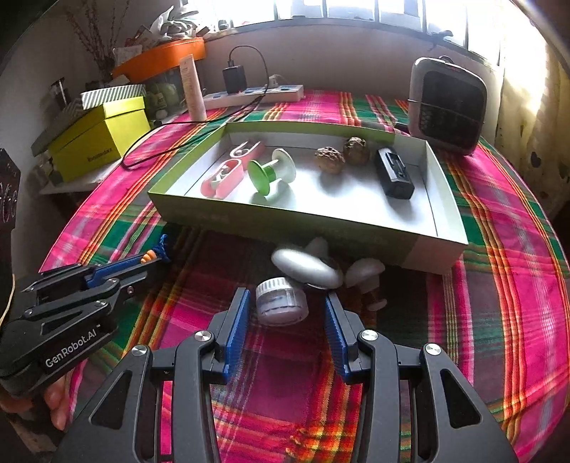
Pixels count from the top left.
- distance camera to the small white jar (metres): 0.105
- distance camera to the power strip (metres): 0.392
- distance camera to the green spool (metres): 0.180
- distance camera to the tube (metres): 0.315
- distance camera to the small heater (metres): 0.187
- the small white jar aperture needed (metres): 0.026
